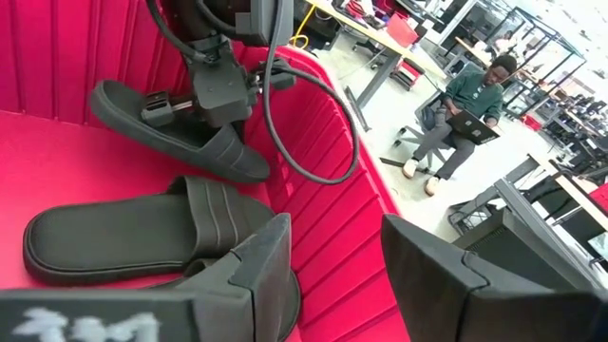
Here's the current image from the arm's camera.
<question>Making a collage where they overlap and the real depth order is kept, which of the laptop or the black slide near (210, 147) goes behind?</question>
<answer>The laptop.</answer>
<question>If something is placed just right of the laptop in the picture, is it on the side of the laptop that faces the black slide?</question>
<answer>No.</answer>
<question>Suppose the laptop and the black slide were aligned directly in front of the lens, one behind the other. Which would hide the other, the laptop or the black slide?</question>
<answer>The black slide.</answer>
<question>If I nudge the black slide closer to the laptop, which way does it travel in the photo, left or right?</question>
<answer>Right.</answer>
